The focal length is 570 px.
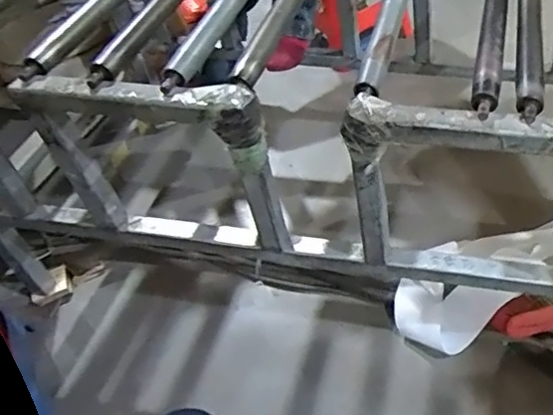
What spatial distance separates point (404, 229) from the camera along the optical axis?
1.504 m

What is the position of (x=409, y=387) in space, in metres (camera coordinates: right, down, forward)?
(0.277, 0.366, 1.197)

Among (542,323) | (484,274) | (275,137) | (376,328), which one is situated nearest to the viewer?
(484,274)

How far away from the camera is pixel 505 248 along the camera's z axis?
1297mm

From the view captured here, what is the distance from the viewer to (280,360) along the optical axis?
4.404 ft

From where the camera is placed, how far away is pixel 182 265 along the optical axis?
1557 millimetres

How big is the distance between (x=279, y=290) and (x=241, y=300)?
0.298 ft

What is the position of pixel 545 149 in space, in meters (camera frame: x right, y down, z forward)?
(0.353, -0.071, 0.694)

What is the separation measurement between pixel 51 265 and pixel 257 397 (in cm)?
65.2

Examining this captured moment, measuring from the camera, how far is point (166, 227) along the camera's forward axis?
1.193m

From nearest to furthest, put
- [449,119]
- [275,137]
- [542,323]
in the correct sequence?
[449,119] → [542,323] → [275,137]

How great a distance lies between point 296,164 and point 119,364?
69.4 centimetres

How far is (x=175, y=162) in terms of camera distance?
1849 mm

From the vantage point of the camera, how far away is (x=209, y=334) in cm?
141.4

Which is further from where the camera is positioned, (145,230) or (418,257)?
(145,230)

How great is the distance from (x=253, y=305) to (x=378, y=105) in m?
0.770

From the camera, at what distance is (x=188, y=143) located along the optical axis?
183.4 cm

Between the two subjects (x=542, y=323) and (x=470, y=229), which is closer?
(x=542, y=323)

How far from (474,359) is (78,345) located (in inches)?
36.07

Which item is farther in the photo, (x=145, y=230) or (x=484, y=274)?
(x=145, y=230)

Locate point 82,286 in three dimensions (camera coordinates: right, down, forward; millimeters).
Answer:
(-463, 183, 1616)

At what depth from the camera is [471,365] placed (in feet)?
3.796

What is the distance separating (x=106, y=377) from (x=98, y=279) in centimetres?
26.1
